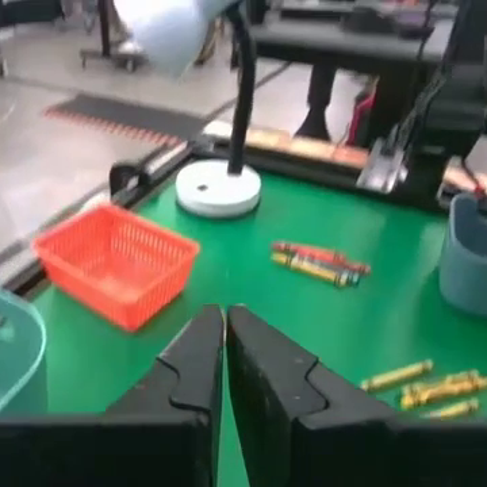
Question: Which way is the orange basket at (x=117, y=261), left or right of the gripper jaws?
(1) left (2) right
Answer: 1

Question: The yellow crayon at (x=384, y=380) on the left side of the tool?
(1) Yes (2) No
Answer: 2

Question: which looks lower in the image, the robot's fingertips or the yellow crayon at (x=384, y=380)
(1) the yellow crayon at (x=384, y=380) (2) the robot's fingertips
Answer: 1

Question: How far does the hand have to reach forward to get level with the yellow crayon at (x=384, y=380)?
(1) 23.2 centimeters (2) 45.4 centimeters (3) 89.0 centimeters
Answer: 1

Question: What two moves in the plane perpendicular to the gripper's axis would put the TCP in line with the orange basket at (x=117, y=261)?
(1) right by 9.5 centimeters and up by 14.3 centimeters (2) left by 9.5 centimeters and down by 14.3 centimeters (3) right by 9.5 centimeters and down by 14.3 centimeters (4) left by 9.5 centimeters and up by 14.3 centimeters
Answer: 2

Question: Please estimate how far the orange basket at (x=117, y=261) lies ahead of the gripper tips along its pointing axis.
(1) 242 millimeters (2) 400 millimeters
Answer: 2

